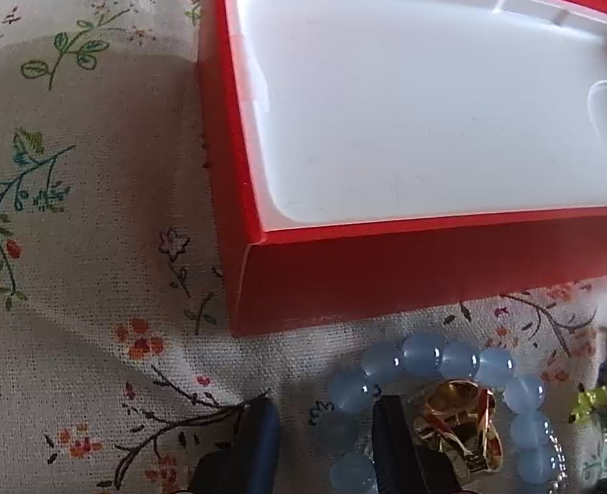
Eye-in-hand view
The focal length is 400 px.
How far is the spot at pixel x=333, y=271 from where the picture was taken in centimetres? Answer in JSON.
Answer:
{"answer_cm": 8.5}
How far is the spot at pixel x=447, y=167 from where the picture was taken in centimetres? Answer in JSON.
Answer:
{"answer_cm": 10.1}
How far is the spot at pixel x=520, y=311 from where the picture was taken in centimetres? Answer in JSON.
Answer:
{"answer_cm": 13.4}
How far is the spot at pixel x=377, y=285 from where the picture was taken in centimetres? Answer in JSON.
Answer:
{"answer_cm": 9.9}
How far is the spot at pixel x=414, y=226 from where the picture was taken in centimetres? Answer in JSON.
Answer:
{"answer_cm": 7.4}
